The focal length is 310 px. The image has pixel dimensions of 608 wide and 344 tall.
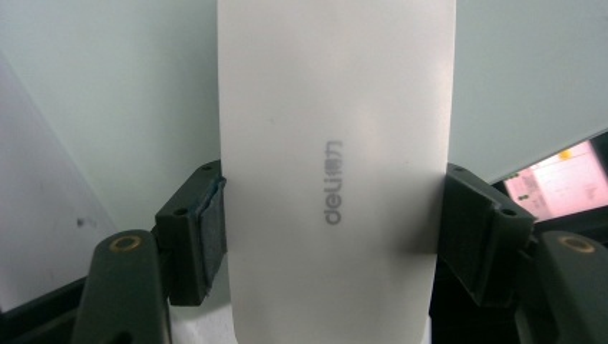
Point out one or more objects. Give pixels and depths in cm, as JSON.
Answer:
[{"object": "white eraser", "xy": [334, 178], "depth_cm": 8.8}]

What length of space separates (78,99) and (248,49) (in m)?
0.072

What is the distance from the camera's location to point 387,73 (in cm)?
8.4

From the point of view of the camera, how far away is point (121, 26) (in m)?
0.108

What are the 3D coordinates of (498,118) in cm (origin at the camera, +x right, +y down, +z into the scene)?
(7.0, -1.9, 11.1)

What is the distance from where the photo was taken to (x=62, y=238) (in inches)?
4.15

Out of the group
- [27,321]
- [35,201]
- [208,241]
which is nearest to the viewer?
[27,321]

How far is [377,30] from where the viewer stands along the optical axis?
0.083 metres

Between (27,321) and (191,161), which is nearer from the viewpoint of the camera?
(27,321)

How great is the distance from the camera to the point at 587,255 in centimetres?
6.1

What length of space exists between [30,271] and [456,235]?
12.7 centimetres

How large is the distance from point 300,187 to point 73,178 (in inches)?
3.46

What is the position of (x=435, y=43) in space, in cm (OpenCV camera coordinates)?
(3.5, -3.4, 8.3)

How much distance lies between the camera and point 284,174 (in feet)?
0.290

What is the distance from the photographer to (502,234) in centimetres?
6.9

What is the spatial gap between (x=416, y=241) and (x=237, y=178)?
5.5 cm

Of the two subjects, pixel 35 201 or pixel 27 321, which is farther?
pixel 35 201

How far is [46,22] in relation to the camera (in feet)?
0.351
